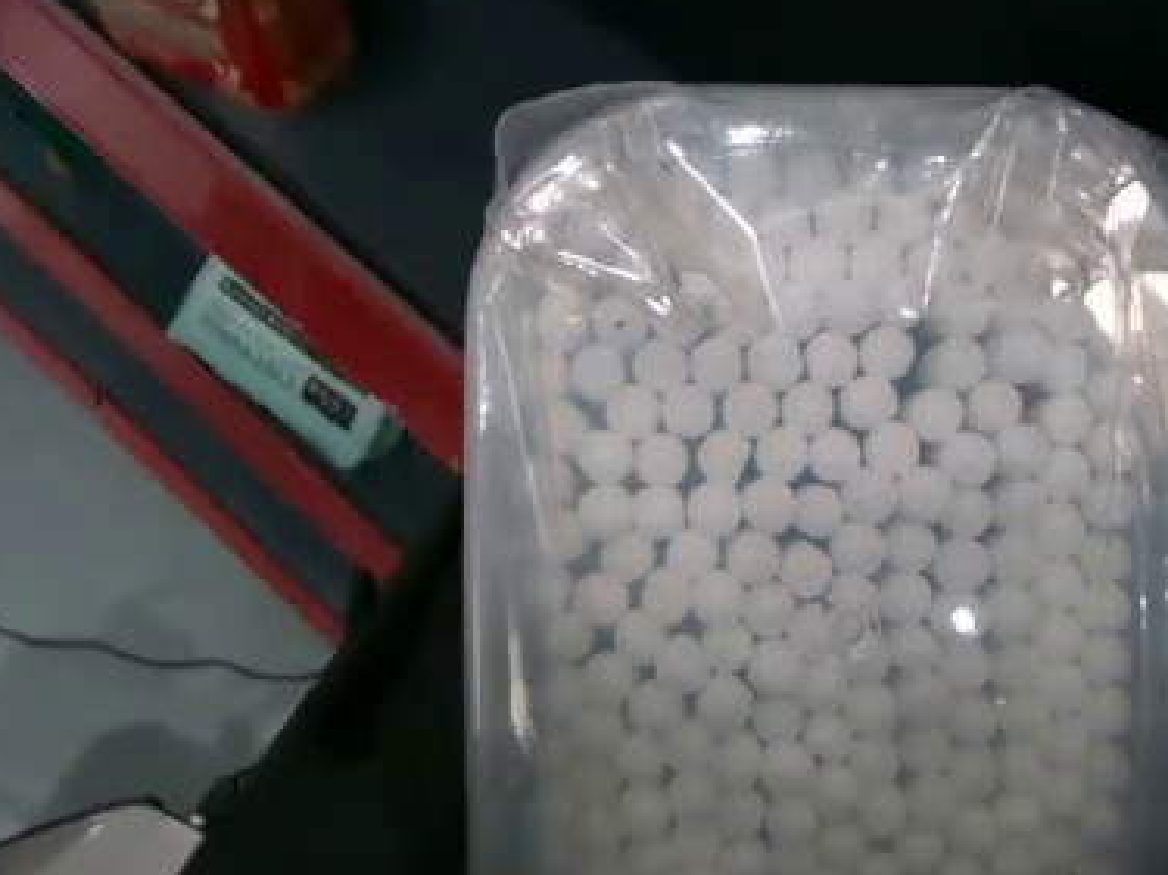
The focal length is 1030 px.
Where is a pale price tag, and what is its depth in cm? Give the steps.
Location: (278, 368)
Opposite edges: (188, 293), (387, 453)
Apparent span = sqrt((387 - 188)^2 + (453 - 293)^2) = 255 px
True span: about 18.4 cm
Depth = focal length * true span / apparent span = 1030 * 18.4 / 255 = 74.3 cm
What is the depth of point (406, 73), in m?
0.375
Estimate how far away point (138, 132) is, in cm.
38.4
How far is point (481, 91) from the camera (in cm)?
37.4
